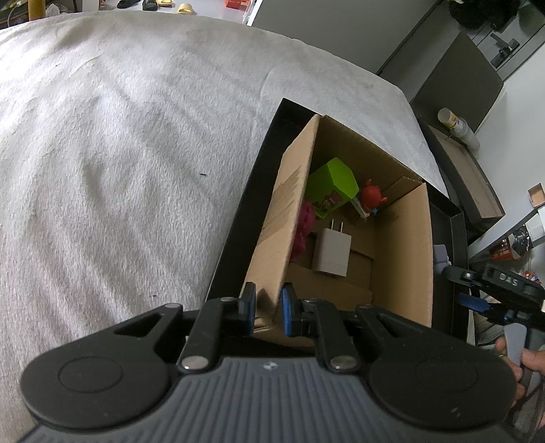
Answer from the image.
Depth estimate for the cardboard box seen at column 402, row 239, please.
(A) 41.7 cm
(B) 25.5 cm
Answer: B
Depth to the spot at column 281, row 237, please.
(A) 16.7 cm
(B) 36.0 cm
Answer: A
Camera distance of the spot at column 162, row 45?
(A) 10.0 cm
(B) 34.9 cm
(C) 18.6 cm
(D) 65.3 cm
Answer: B
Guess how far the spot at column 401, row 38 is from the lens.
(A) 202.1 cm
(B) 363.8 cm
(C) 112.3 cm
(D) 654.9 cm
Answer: C
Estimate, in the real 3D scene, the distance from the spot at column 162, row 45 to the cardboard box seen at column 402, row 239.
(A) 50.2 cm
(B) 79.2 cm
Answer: A
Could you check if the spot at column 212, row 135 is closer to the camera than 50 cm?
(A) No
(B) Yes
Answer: B
